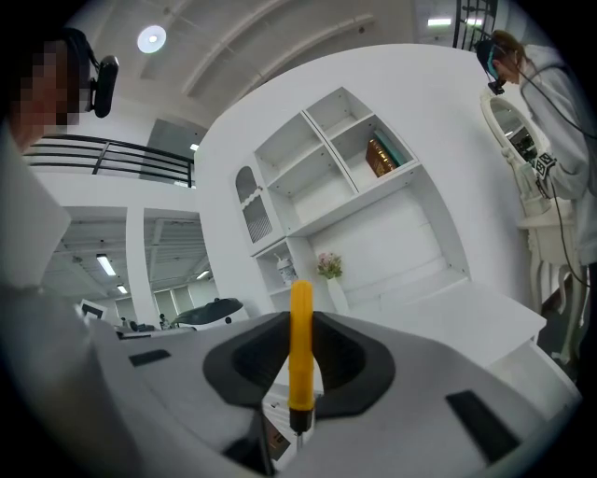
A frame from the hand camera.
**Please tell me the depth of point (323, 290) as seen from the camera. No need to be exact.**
roughly 80 cm

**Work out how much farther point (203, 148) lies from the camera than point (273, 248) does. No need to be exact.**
roughly 106 cm

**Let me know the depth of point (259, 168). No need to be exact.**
roughly 81 cm

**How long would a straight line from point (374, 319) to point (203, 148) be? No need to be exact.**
roughly 307 cm

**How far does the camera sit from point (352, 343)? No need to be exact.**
roughly 6 cm

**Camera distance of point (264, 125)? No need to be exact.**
roughly 111 cm

